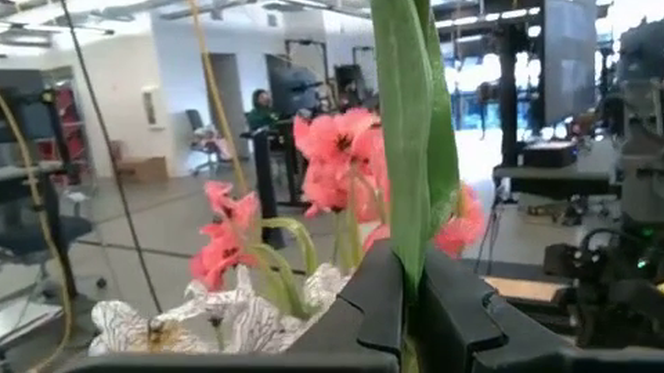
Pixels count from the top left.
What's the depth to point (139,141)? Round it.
Approximately 5.9 metres.
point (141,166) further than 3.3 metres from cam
yep
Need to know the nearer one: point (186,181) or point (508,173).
Point (508,173) is closer.
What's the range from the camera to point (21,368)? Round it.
Estimated at 2.5 metres.
